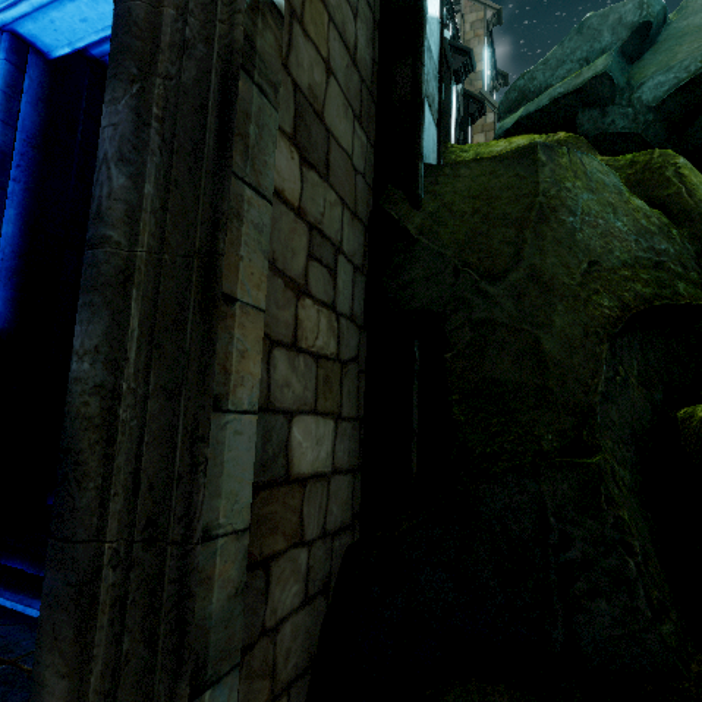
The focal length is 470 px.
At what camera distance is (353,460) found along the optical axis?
10.0 feet

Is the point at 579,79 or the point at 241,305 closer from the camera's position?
the point at 241,305

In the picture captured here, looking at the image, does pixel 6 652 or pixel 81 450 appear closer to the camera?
pixel 81 450

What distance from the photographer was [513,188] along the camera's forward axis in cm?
328

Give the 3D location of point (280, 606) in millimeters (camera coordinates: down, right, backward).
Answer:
(1196, -337, -2154)

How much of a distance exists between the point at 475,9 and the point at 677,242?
76.2ft

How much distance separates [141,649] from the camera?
140cm

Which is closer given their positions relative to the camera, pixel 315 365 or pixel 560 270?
pixel 315 365

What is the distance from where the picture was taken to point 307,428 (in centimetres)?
242

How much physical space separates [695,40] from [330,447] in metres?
13.8

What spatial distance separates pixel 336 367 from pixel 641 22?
13.5 metres

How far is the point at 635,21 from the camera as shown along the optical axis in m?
11.6

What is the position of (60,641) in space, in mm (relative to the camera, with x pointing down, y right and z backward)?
(863, -865, -1322)

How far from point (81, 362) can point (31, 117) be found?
5.04 metres

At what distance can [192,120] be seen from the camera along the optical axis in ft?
5.52

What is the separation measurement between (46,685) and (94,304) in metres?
1.15

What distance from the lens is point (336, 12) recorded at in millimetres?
2887

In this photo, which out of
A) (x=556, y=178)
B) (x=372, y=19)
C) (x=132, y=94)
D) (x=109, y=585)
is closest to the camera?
(x=109, y=585)

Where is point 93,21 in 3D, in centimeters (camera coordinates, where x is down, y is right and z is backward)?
(-333, -263, -465)

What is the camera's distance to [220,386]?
5.37 feet

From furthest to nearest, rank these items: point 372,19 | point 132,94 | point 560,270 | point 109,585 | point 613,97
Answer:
point 613,97 → point 372,19 → point 560,270 → point 132,94 → point 109,585

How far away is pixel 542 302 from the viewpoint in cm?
275

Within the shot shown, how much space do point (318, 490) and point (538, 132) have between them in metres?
14.1
